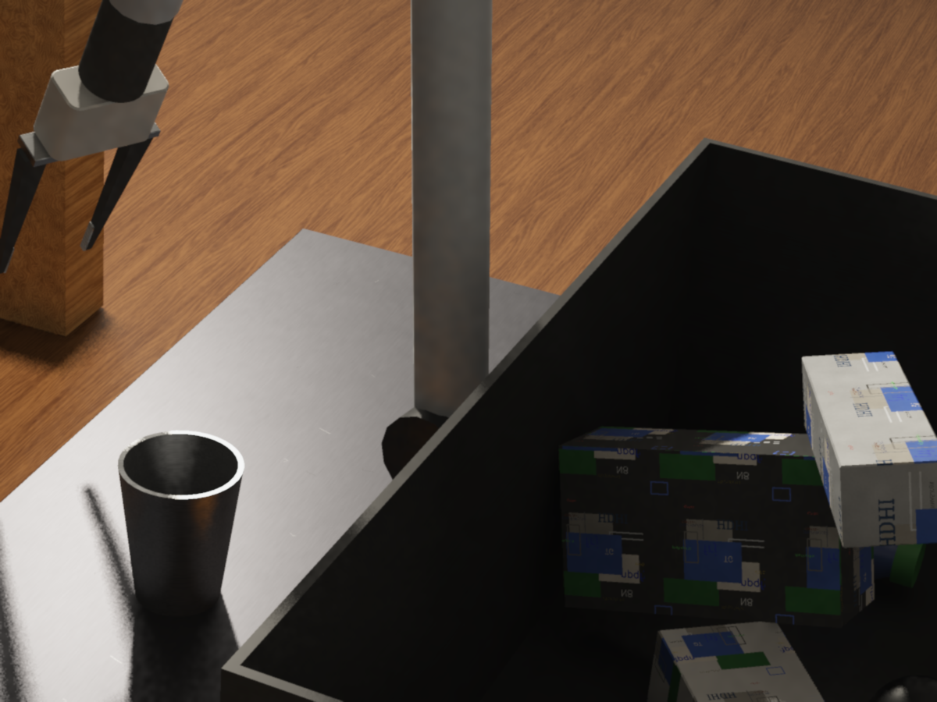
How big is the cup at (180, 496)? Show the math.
True span ~ 10.5 cm
Edges: (180, 430), (180, 616)
Span in the image = 616 - 430 = 186 px
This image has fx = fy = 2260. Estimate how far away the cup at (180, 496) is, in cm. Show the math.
Distance from the camera = focal length * true span / span in the image = 2260 * 10.5 / 186 = 127.6 cm
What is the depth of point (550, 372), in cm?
118.1
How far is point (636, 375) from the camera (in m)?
1.355
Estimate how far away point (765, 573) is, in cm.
118.8
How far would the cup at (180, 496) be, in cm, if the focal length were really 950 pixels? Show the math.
Distance from the camera = focal length * true span / span in the image = 950 * 10.5 / 186 = 53.6 cm
